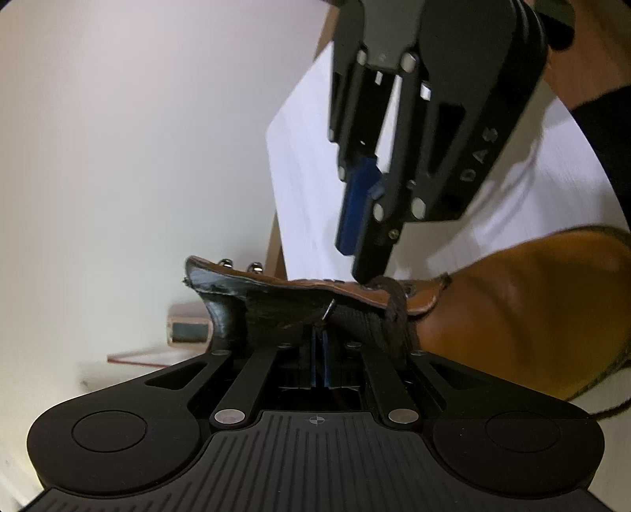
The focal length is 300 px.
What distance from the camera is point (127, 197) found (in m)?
1.331

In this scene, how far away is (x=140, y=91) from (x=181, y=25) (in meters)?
0.451

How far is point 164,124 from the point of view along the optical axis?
4.285 ft

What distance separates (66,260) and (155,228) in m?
0.597

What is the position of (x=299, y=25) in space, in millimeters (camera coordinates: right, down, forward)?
(-113, -1518, 1446)

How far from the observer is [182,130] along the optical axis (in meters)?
1.372

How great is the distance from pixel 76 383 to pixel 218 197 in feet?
5.432

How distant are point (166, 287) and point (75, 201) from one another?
0.763 m

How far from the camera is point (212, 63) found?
1.304 metres

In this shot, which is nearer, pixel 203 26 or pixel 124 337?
pixel 203 26

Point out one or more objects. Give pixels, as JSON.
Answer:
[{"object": "dark brown lace", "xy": [396, 312]}]

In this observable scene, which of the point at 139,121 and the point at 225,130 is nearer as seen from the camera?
the point at 139,121

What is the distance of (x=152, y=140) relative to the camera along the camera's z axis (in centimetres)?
130.2

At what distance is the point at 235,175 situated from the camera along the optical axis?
5.349 feet

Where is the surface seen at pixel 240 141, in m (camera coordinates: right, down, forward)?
(-0.439, -0.695, 1.575)

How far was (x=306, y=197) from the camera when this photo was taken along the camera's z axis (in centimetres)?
40.4

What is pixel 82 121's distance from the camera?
3.401 ft

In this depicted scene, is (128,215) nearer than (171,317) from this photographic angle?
Yes
